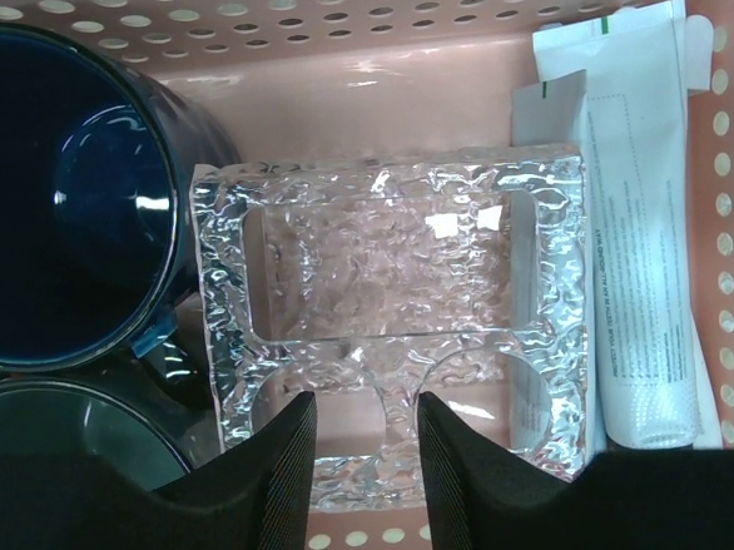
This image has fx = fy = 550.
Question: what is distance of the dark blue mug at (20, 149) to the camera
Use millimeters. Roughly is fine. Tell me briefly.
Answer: About 186 millimetres from the camera.

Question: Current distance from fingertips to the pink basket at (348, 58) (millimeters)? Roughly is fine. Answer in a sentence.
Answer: I'd put it at 135 millimetres.

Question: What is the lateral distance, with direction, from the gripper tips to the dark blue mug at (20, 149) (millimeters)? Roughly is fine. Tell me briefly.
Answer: Looks like 119 millimetres to the left.

